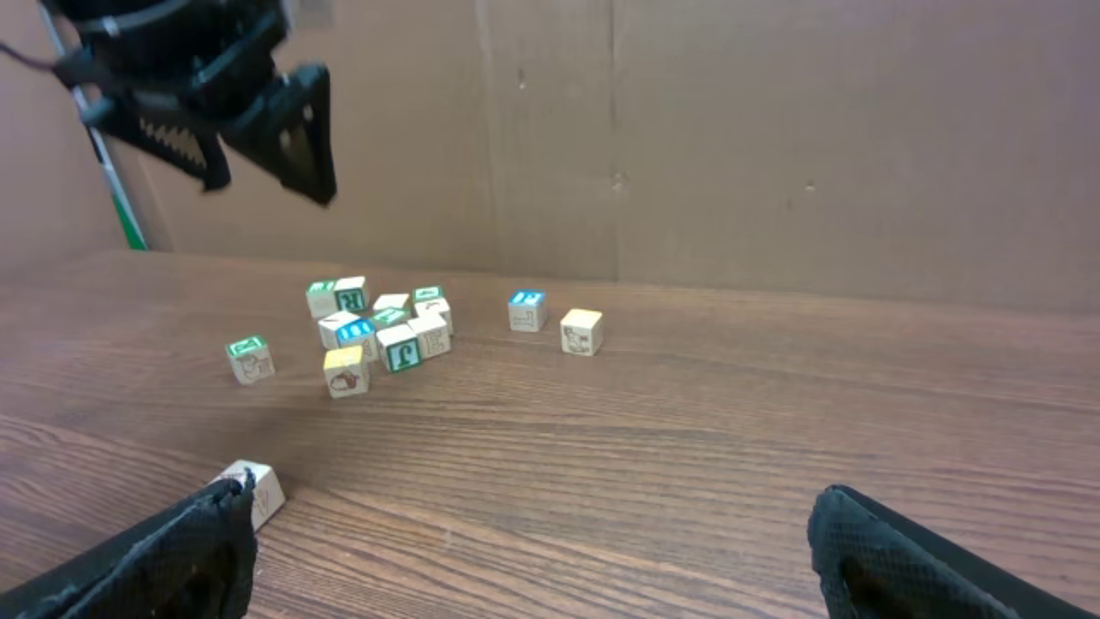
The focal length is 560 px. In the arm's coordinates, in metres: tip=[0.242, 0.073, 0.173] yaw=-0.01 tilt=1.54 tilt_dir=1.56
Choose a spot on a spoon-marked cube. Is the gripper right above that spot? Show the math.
Spoon-marked cube: at (346, 361)
Spot straight below the gripper: below the image
Offset right in the image ≈ -0.177 m
Offset up in the image ≈ 0.325 m
Image right, in the arm's axes = (cos(yaw), sin(yaw)) = (cos(-0.01), sin(-0.01)) = (1.000, -0.010)
Image up, in the arm's axes = (-sin(yaw), cos(yaw)) = (0.010, 1.000)
Move = offset right * image right + offset up * image up = -0.177 * (1.000, -0.010) + 0.325 * (0.010, 1.000) = (-0.174, 0.327) m
New position = tip + move = (0.242, 0.073) + (-0.174, 0.327) = (0.068, 0.400) m
Length of the move = sqrt((-0.174)^2 + 0.327^2) = 0.370 m
Lined up (within 0.02 m)? 0.370 >= 0.02, so no
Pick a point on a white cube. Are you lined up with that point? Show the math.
White cube: at (268, 497)
Spot straight below the gripper: below the image
Offset right in the image ≈ -0.186 m
Offset up in the image ≈ 0.189 m
Image right, in the arm's axes = (cos(yaw), sin(yaw)) = (cos(-0.01), sin(-0.01)) = (1.000, -0.010)
Image up, in the arm's axes = (-sin(yaw), cos(yaw)) = (0.010, 1.000)
Move = offset right * image right + offset up * image up = -0.186 * (1.000, -0.010) + 0.189 * (0.010, 1.000) = (-0.184, 0.191) m
New position = tip + move = (0.242, 0.073) + (-0.184, 0.191) = (0.058, 0.264) m
Length of the move = sqrt((-0.184)^2 + 0.191^2) = 0.265 m
Lined up (within 0.02 m)? 0.265 >= 0.02, so no
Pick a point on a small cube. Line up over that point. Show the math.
Small cube: at (581, 324)
Spot straight below the gripper: below the image
Offset right in the image ≈ 0.020 m
Offset up in the image ≈ 0.365 m
Image right, in the arm's axes = (cos(yaw), sin(yaw)) = (cos(-0.01), sin(-0.01)) = (1.000, -0.010)
Image up, in the arm's axes = (-sin(yaw), cos(yaw)) = (0.010, 1.000)
Move = offset right * image right + offset up * image up = 0.020 * (1.000, -0.010) + 0.365 * (0.010, 1.000) = (0.024, 0.365) m
New position = tip + move = (0.242, 0.073) + (0.024, 0.365) = (0.266, 0.438) m
Length of the move = sqrt(0.024^2 + 0.365^2) = 0.366 m
Lined up already (within 0.02 m)? 0.366 >= 0.02, so no
